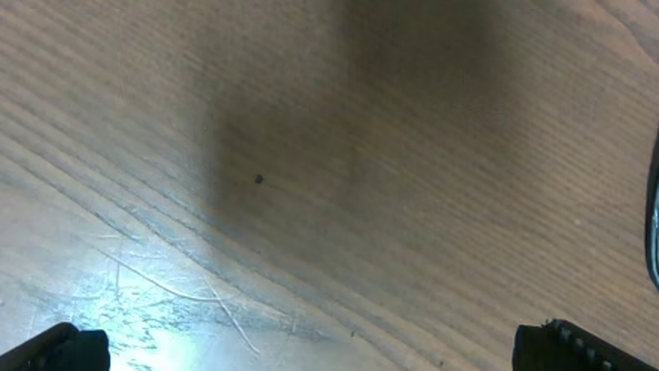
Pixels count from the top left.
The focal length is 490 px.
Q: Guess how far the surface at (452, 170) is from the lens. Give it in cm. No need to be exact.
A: Somewhere near 22 cm.
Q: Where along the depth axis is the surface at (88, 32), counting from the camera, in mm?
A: It's roughly 194 mm from the lens.
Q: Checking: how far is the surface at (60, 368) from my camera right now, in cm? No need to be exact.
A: 8 cm from the camera.
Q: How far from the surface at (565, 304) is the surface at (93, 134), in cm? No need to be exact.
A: Close to 22 cm.
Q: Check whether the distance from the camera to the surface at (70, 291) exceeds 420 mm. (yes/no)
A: no
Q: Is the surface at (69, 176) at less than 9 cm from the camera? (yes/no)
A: no
